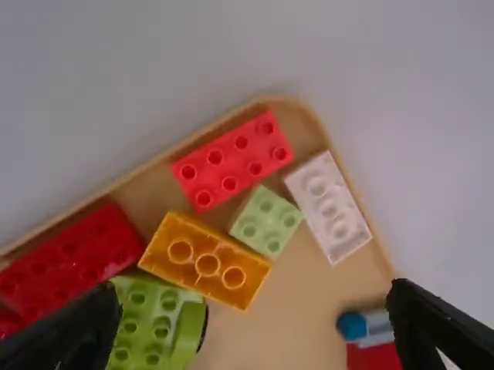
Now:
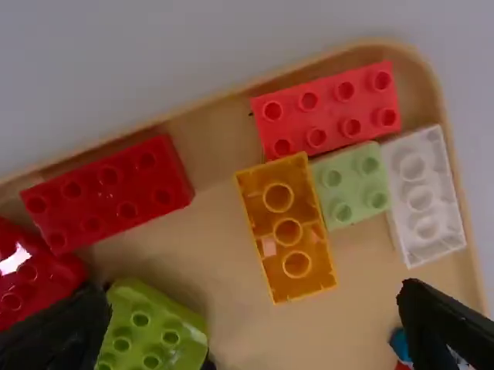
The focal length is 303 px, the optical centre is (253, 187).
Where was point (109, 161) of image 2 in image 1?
[63, 236]
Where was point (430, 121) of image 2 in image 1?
[323, 148]
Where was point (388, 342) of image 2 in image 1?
[336, 325]
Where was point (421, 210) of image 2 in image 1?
[333, 218]
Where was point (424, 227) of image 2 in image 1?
[338, 230]
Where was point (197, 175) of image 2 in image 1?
[144, 228]
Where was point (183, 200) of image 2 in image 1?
[135, 255]
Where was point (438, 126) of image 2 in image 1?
[328, 151]
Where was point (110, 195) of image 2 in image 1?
[73, 264]
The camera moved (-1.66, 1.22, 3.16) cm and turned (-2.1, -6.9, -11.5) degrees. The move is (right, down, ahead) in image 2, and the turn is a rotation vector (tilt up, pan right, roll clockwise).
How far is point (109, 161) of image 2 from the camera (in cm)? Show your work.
Same point in image 1: (63, 236)
Lens distortion: small
With the camera's turn undone = (63, 236) rotated by (2.1, 6.9, 11.5) degrees = (106, 189)
Parallax in y = 189 − 161 = 28 px
Pixels from centre = 189 − 187 = 2 px
Depth = (focal length × move down − pixels from centre × move ahead) ÷ parallax = (303 × 1.22 − 2 × 3.16) ÷ 28 = (369.66 − 6.32) ÷ 28 = 363.34 ÷ 28 = 13.0 cm
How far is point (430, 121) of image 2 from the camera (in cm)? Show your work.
Same point in image 1: (323, 148)
Lens distortion: small
With the camera's turn undone = (323, 148) rotated by (2.1, 6.9, 11.5) degrees = (371, 154)
Parallax in x = 371 − 430 = -59 px
Pixels from centre = 371 − 253 = 118 px
Depth = (focal length × move right − pixels from centre × move ahead) ÷ parallax = (303 × (-1.66) − 118 × 3.16) ÷ (-59) = (-502.98 − 372.88) ÷ (-59) = -875.86 ÷ (-59) = 14.8 cm
